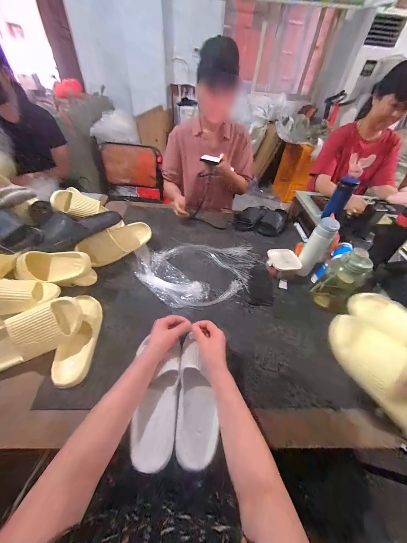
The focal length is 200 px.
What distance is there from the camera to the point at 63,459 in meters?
0.323

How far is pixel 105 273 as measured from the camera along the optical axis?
27.36 inches

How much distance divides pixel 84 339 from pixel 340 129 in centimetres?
141.5

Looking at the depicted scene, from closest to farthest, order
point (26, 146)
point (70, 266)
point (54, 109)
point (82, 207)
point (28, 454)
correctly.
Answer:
point (28, 454), point (70, 266), point (82, 207), point (26, 146), point (54, 109)

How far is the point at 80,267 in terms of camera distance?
0.585 m

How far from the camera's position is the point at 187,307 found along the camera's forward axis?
2.126ft

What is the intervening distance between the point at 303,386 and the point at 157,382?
0.363 metres

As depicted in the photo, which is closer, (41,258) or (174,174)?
(41,258)

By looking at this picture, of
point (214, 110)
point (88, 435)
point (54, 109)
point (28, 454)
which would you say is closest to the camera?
point (88, 435)

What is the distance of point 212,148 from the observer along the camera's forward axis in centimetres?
100.6

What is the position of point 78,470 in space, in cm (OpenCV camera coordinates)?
(-20.0, 31.7, 32.5)

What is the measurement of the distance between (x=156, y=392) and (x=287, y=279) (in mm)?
582

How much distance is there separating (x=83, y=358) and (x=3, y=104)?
1156mm

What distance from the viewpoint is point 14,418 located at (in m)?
0.424

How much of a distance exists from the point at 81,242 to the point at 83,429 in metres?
0.532

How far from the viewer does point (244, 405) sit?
0.418 m

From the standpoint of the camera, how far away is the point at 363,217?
819 millimetres

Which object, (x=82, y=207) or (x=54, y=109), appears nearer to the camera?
(x=82, y=207)

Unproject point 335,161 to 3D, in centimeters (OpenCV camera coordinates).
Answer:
(70.1, -58.2, 107.9)

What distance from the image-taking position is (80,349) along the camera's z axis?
1.671 feet

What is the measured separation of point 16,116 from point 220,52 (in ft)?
3.077

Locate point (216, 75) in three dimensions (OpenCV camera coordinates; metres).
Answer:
(0.048, -0.734, 0.765)

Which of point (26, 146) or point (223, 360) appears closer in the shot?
point (223, 360)
